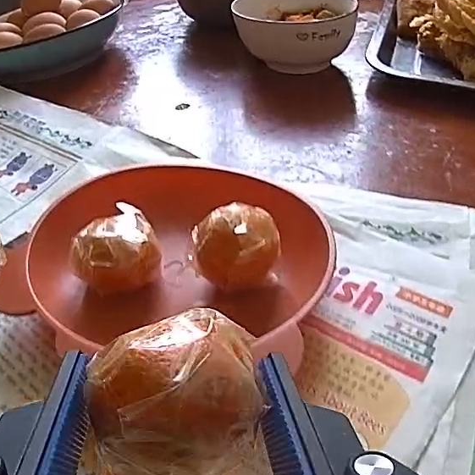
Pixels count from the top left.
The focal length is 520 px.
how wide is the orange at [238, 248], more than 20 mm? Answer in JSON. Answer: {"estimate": true}
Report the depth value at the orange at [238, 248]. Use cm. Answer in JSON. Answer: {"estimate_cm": 23}
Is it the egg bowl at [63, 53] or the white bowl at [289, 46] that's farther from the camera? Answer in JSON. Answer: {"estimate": "egg bowl"}
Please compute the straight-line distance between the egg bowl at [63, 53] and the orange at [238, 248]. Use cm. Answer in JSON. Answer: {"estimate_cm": 35}
